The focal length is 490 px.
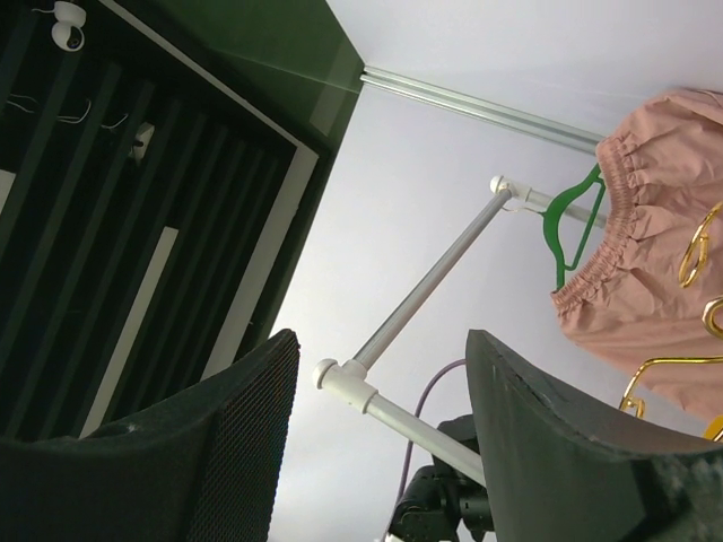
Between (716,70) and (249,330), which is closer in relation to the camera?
(716,70)

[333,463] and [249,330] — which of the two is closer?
[333,463]

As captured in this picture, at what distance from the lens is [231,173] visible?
2.427m

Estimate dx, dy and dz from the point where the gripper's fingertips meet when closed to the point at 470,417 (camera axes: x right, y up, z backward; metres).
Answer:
(0.111, -0.137, -0.369)

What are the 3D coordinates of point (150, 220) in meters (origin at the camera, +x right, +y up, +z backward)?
(-0.890, 0.212, -2.113)

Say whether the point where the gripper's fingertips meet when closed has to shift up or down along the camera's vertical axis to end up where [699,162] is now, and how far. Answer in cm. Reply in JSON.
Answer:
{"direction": "up", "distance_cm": 15.7}

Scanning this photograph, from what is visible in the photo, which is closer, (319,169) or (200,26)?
(200,26)

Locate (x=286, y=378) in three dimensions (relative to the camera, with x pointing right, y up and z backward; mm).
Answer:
(-20, -29, -133)

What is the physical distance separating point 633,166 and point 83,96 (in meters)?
1.725

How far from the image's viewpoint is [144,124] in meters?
1.941

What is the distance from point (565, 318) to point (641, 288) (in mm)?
129

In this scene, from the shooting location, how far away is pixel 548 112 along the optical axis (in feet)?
2.791

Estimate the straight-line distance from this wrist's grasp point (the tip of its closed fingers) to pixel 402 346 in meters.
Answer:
0.848

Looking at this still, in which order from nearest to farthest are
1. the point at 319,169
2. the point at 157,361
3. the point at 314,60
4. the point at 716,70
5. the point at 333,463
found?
the point at 716,70
the point at 333,463
the point at 314,60
the point at 157,361
the point at 319,169

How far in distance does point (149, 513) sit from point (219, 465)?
2.3cm

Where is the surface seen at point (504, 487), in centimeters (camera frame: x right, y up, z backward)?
(3.1, -4.7, -10.3)

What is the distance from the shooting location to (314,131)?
259.6 cm

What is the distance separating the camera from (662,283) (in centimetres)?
67.1

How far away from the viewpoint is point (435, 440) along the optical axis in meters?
0.419

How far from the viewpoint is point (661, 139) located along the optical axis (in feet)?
1.988

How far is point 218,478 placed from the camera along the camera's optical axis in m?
0.081

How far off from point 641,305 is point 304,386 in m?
0.675

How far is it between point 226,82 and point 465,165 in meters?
1.404

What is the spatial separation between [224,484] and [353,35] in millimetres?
950

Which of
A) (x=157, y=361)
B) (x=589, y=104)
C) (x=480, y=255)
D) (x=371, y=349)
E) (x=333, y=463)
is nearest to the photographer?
(x=371, y=349)

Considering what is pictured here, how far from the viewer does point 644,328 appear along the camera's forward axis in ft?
2.352

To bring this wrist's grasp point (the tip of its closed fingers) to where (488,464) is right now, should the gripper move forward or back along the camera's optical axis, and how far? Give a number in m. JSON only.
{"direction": "back", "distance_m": 0.030}
